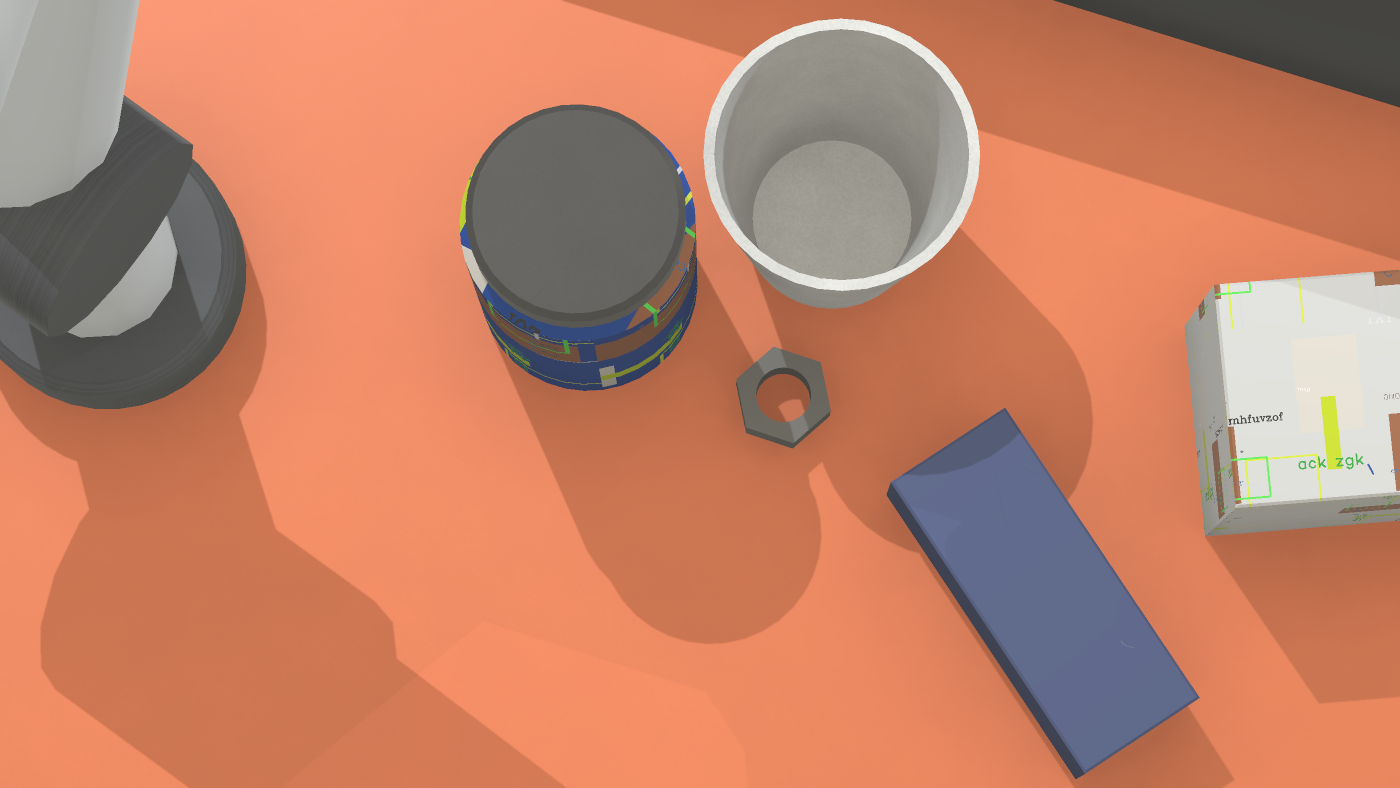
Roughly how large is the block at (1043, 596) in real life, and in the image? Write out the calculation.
Actual size: about 10.1 cm
Opposite edges: (944, 448), (1137, 738)
Size in the image = sqrt((1137 - 944)^2 + (738 - 448)^2) = 348 px
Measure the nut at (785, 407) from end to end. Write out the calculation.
Actual size: about 3.0 cm
Opposite edges: (773, 347), (793, 447)
Size in the image = sqrt((793 - 773)^2 + (447 - 347)^2) = 102 px
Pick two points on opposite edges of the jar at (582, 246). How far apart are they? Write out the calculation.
Actual size: about 6.5 cm
Opposite edges: (463, 251), (695, 243)
Size in the image = sqrt((695 - 463)^2 + (251 - 243)^2) = 232 px
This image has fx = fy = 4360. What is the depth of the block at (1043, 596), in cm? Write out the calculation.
Depth = focal length * actual size / size in the image = 4360 * 10.1 / 348 = 126.5 cm
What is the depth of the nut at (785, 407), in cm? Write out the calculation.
Depth = focal length * actual size / size in the image = 4360 * 3.0 / 102 = 128.2 cm
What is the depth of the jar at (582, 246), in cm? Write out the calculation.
Depth = focal length * actual size / size in the image = 4360 * 6.5 / 232 = 122.2 cm
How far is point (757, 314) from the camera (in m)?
1.313
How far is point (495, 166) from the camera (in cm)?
118.9
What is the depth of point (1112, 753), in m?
1.260
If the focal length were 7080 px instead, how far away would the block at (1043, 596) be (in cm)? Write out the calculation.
Depth = focal length * actual size / size in the image = 7080 * 10.1 / 348 = 205.5 cm
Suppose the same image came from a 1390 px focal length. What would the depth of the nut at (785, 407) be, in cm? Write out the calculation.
Depth = focal length * actual size / size in the image = 1390 * 3.0 / 102 = 40.9 cm
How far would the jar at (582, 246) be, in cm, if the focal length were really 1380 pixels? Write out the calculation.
Depth = focal length * actual size / size in the image = 1380 * 6.5 / 232 = 38.7 cm
